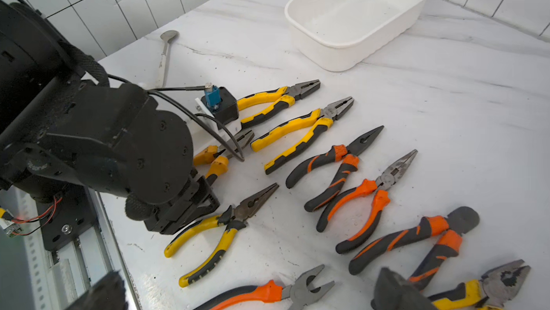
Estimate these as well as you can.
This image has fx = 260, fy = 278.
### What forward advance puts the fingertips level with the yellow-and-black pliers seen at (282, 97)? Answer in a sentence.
The approach depth from the fingertips to the yellow-and-black pliers seen at (282, 97) is about 344 millimeters.

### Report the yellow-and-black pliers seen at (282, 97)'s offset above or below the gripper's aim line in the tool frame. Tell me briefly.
You'd move 47 millimeters down.

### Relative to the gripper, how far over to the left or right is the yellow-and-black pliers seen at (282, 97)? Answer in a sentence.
The horizontal offset in the image from the tool tip to the yellow-and-black pliers seen at (282, 97) is 45 millimeters right.

